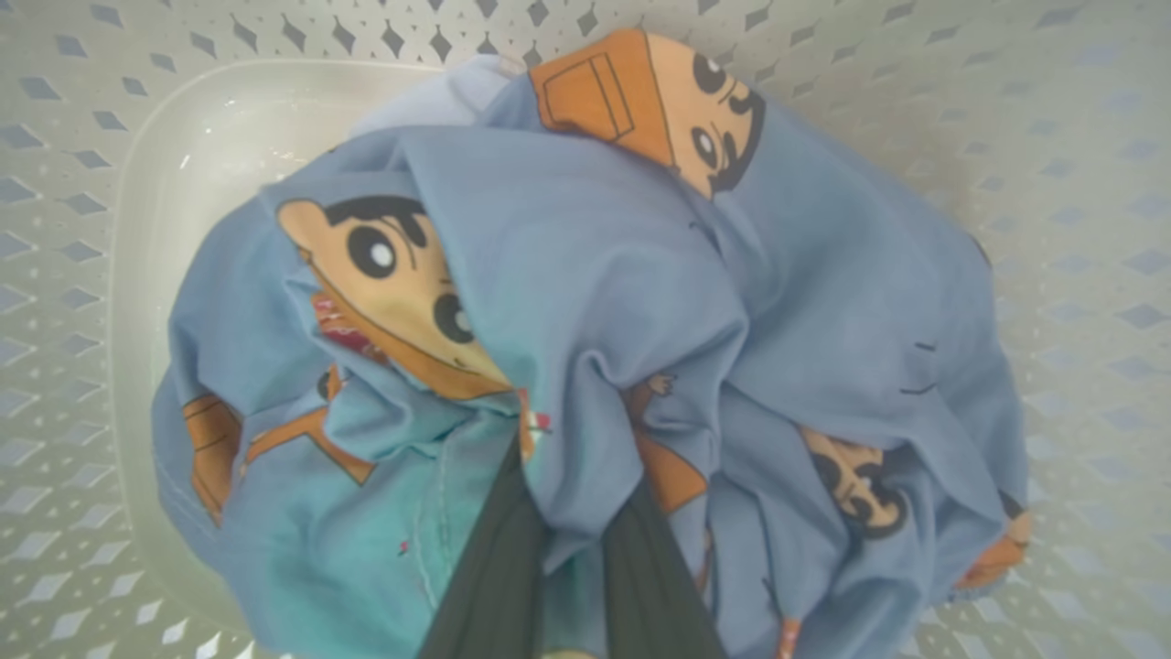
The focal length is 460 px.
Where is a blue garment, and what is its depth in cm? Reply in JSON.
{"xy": [762, 300], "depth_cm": 9.2}
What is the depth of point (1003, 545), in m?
0.098
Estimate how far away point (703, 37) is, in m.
0.100
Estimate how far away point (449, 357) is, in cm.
8.2
